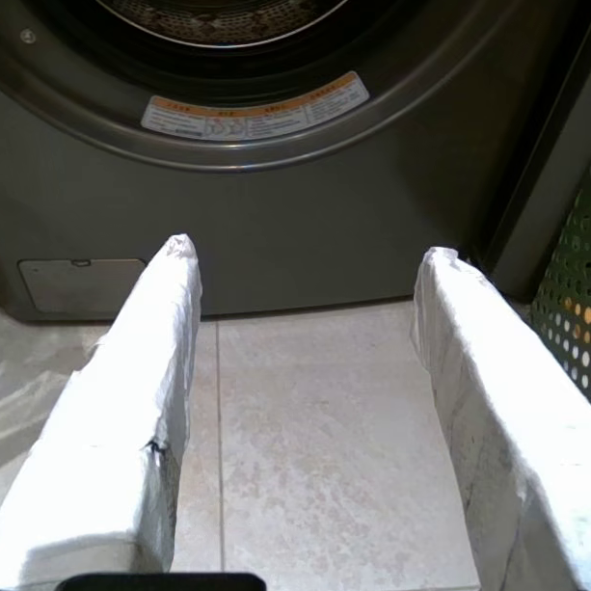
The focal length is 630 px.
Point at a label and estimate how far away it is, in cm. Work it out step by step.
Location: (180, 120)
Endpoints: (142, 126), (369, 97)
Span in the image = √((369 − 142)² + (126 − 97)²) = 229 px
Actual span ≈ 23.5 cm
Depth = focal length × actual span / span in the image = 630 × 23.5 / 229 = 64.7 cm
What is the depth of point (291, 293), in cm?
86.6
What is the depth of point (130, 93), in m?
0.62
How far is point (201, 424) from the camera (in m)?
0.80
